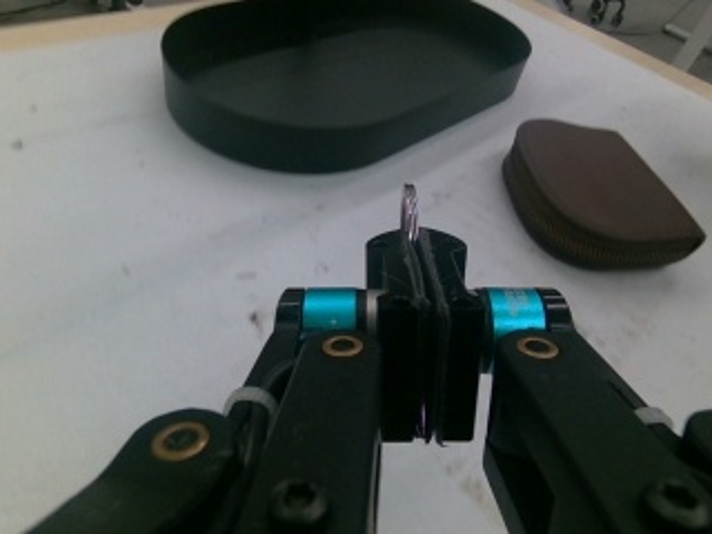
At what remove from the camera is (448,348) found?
3.29 inches

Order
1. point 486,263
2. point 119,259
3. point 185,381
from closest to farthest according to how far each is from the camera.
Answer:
point 185,381, point 119,259, point 486,263

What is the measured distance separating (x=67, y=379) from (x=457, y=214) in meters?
0.193

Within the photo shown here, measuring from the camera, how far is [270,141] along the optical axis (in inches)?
9.67

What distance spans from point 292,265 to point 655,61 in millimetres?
558

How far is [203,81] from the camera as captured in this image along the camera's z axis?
1.013 feet

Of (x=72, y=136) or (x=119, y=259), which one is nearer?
(x=119, y=259)

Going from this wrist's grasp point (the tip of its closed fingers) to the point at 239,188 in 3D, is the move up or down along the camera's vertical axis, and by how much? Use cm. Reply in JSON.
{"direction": "up", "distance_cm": 4.7}

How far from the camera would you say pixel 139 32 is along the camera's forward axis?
0.338m

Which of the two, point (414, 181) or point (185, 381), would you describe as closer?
point (185, 381)

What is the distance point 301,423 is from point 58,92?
0.294m

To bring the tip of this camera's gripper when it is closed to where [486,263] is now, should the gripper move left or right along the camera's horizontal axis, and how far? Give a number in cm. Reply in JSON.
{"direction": "right", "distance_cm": 5.3}

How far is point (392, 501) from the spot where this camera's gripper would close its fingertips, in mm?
82

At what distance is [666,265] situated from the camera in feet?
0.871

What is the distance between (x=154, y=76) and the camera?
0.996ft

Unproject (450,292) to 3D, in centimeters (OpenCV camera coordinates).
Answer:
(1.7, 0.5, 8.8)

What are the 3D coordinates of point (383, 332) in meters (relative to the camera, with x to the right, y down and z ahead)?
(0.005, 0.012, 0.087)

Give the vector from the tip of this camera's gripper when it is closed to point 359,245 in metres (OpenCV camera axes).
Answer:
(-0.011, -0.018, 0.120)

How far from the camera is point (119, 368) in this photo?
0.172 m

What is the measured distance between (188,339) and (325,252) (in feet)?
0.242

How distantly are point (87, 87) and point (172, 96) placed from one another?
6.0 cm

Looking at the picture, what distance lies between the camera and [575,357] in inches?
2.80

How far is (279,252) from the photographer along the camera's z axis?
222mm

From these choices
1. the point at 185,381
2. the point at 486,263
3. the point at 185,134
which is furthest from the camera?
the point at 185,134

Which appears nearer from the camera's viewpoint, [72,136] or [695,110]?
[72,136]

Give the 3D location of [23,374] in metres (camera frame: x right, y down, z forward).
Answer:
(-0.112, 0.036, 0.165)
